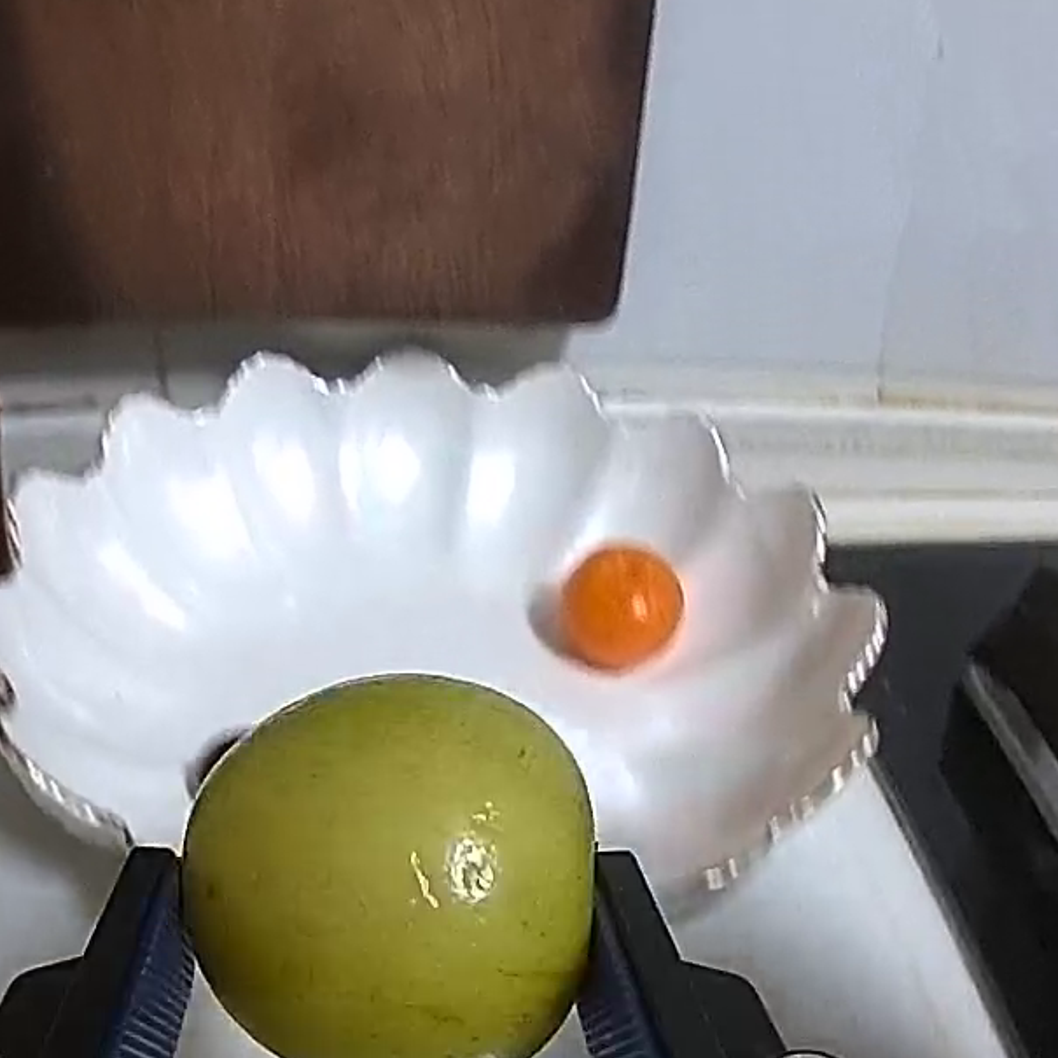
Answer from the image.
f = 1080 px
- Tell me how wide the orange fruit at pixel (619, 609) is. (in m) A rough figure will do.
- Just about 0.04 metres.
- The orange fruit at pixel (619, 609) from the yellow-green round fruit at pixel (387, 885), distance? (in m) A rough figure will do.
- Looks like 0.28 metres.
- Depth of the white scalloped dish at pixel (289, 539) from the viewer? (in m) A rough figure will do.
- Maybe 0.42 metres.
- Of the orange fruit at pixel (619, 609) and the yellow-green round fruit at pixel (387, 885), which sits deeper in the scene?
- The orange fruit, I'd say.
